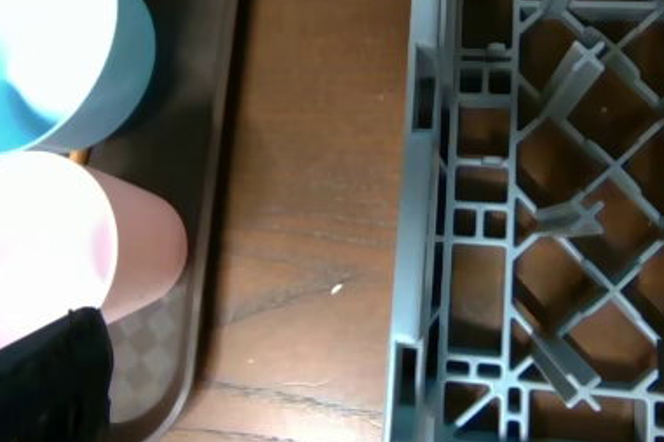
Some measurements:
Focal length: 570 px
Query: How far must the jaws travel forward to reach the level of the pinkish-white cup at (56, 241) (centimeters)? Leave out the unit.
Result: 14.6
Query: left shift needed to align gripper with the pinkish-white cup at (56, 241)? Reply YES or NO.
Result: YES
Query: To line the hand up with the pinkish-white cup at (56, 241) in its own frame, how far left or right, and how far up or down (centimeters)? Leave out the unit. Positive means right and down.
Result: -14.9, 7.6
